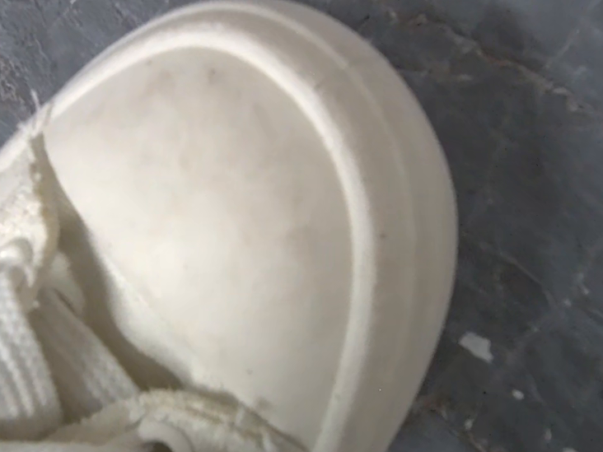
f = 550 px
- How much more depth does the spot at pixel <594, 57> have than the spot at pixel <39, 201>? Report lengths in cm. Number only.
= 3.0
- Say the depth of the spot at pixel <69, 216>. Report lengths in cm. Number only.
= 9.5
- Work out how far the spot at pixel <171, 85> is from the camera's viewpoint. Report lengths in cm. Number only.
= 9.1
- Is the spot at pixel <170, 435> nearer to the camera than the spot at pixel <466, 77>, or the other way round?
= spot at pixel <170, 435>
